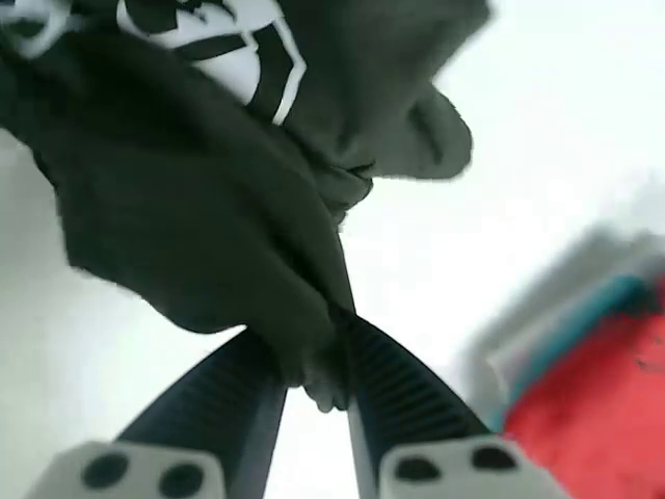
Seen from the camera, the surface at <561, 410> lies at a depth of 0.220 meters.
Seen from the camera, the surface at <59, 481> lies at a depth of 0.069 meters.
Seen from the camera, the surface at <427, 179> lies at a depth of 0.237 meters.
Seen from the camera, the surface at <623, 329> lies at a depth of 0.221 meters.
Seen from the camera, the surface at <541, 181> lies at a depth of 0.245 meters.
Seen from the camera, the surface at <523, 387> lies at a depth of 0.241 meters.
